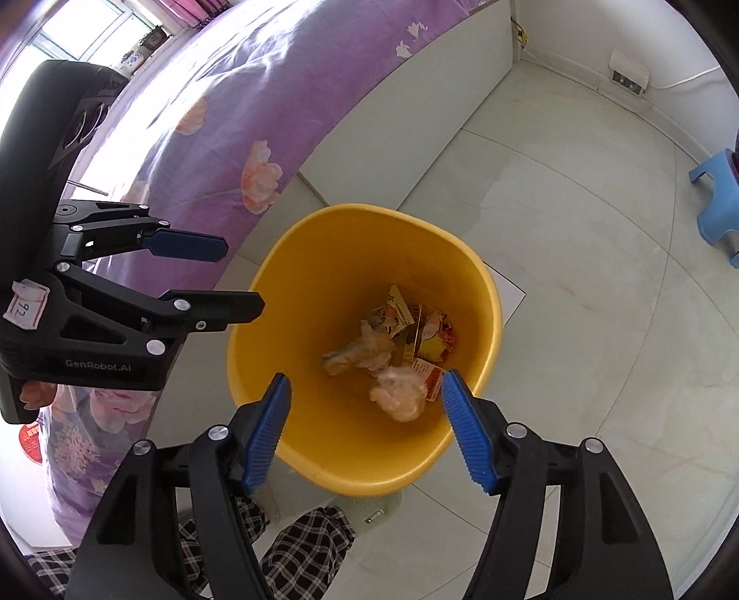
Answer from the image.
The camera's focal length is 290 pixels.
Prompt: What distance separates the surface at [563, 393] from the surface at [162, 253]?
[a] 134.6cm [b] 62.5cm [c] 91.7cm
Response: [b]

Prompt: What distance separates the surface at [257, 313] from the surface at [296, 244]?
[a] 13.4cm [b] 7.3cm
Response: [a]

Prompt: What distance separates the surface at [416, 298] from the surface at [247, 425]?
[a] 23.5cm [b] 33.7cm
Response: [b]

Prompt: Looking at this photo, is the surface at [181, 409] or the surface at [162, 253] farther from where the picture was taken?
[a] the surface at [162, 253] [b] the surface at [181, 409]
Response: [b]

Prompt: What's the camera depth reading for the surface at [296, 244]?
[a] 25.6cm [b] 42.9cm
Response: [a]

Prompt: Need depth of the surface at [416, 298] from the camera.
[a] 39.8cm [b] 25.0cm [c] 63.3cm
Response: [a]

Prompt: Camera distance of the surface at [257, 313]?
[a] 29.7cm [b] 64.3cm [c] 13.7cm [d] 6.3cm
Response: [c]

